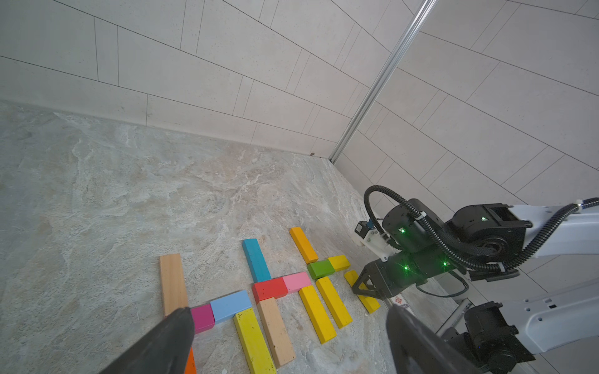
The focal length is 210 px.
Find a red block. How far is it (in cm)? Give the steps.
Location: (269, 289)
Opposite edges: (253, 293), (285, 286)
Span in the image = sqrt((285 - 253)^2 + (293 - 286)^2) = 33 px
Actual span ≈ 6.2 cm
Distance = focal length * actual span / span in the image = 210 * 6.2 / 33 = 39.5 cm
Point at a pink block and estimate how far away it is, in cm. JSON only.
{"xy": [296, 281], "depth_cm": 41.0}
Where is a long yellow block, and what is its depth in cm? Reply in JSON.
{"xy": [314, 308], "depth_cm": 38.7}
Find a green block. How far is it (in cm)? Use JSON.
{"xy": [321, 269], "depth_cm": 45.9}
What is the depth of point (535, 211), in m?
0.289
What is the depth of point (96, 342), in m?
0.232
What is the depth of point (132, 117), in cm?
54.4
